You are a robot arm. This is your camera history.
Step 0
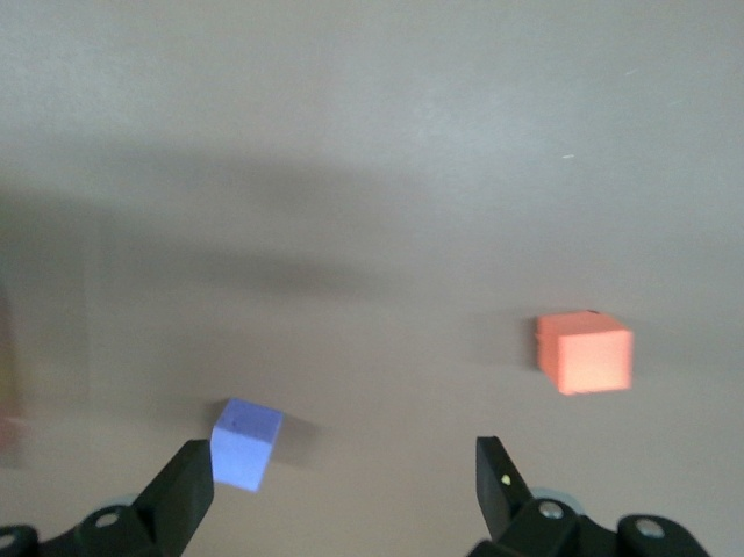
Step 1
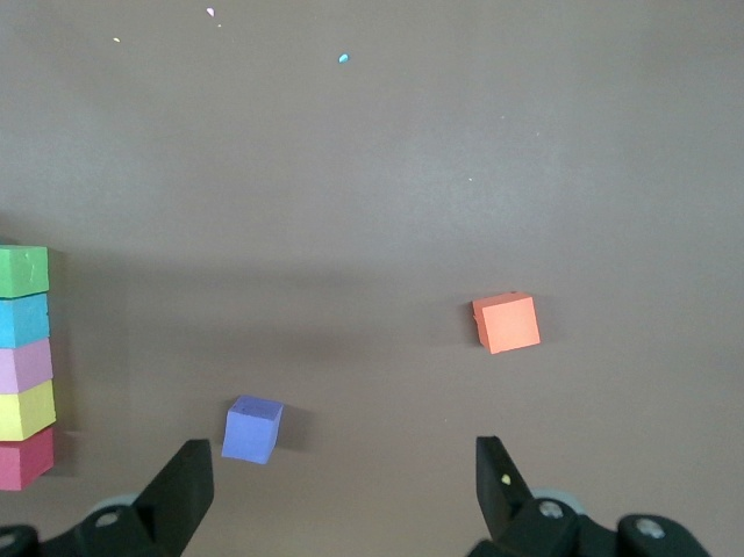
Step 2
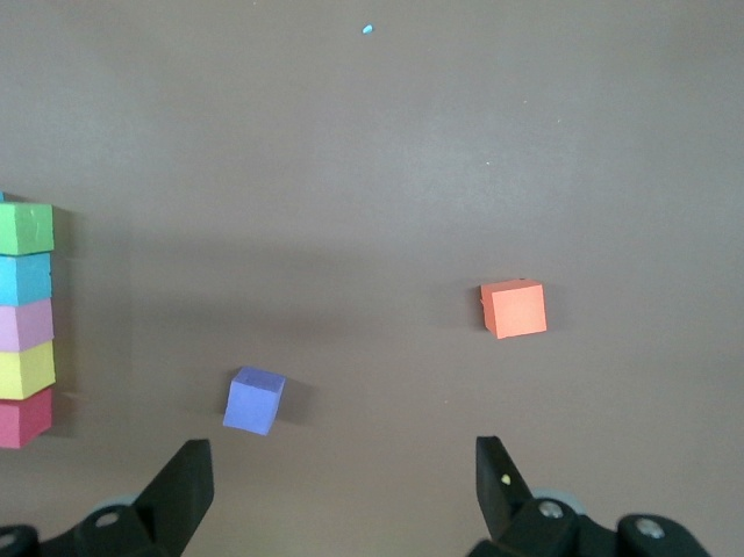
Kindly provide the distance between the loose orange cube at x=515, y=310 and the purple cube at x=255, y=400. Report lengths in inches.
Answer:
13.5 inches
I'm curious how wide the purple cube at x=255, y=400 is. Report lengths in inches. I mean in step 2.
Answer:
2.5 inches
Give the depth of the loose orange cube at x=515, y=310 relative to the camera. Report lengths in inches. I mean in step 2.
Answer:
21.4 inches
